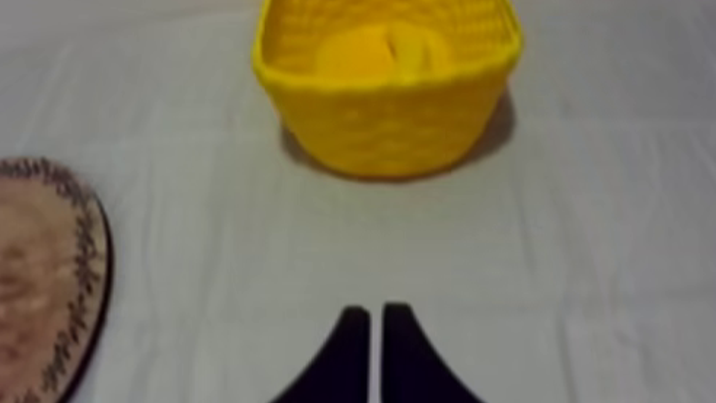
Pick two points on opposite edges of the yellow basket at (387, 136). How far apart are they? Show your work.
Real size ≈ 16.8 cm
Edge pixels: (252, 62), (515, 62)
Apparent size = 515 - 252 = 263 px
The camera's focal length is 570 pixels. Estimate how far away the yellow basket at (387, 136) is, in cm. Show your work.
Depth = focal length * real size / apparent size = 570 * 16.8 / 263 = 36.4 cm
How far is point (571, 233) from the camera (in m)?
0.390
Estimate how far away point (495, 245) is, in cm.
38.6
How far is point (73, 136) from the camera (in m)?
0.466
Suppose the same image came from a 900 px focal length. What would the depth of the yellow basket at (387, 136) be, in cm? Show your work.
Depth = focal length * real size / apparent size = 900 * 16.8 / 263 = 57.5 cm
